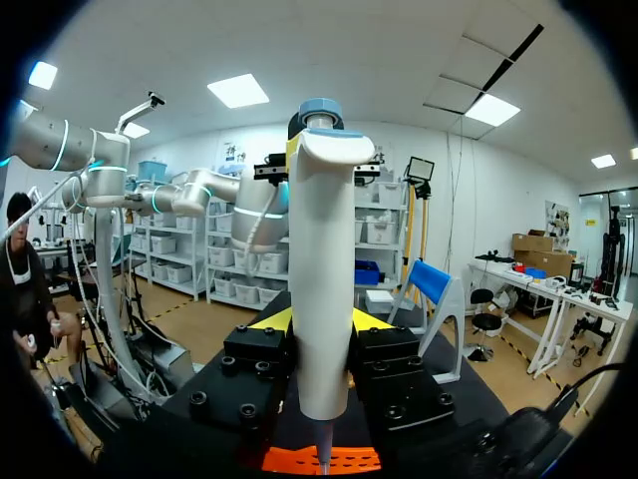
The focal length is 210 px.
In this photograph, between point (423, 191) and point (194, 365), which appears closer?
point (194, 365)

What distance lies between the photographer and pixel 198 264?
105.27 inches

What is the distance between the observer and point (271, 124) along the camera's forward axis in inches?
110.33

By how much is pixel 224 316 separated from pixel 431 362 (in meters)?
2.295

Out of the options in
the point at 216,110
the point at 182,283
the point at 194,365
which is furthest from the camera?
the point at 182,283

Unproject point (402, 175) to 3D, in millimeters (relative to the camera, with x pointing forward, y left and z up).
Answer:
(2590, -1049, 767)

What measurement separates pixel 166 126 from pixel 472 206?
495.4cm

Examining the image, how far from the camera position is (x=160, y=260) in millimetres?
2798

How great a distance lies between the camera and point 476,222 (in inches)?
96.95

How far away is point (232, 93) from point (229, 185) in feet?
6.509

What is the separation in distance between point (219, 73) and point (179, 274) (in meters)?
2.749

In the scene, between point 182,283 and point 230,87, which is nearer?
point 230,87

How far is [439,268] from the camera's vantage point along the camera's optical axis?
253.5 cm

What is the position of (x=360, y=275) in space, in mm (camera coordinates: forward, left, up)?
(2072, -373, -433)

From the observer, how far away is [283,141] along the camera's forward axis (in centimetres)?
277.8

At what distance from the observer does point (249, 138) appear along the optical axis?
2.844 metres

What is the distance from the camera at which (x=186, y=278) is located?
2738 millimetres
